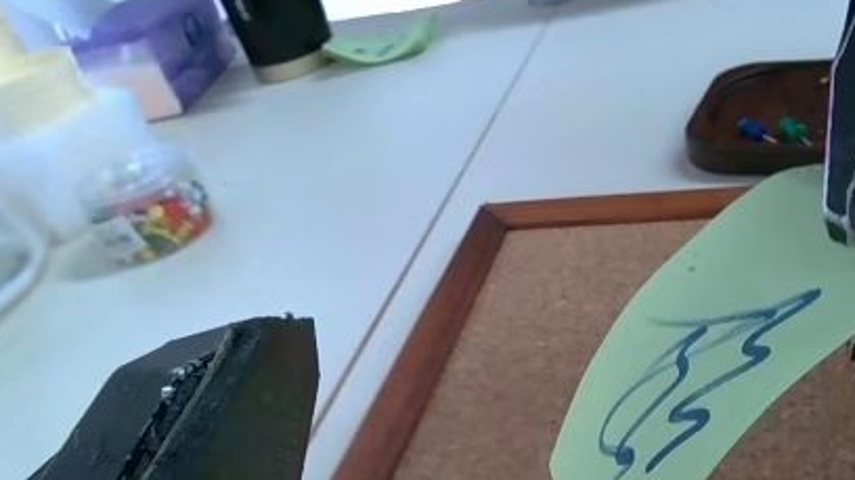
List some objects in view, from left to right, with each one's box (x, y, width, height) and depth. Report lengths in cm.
clear plastic jar: [80, 145, 132, 121]; 41.3 cm
brown wooden tray: [685, 61, 145, 115]; 38.6 cm

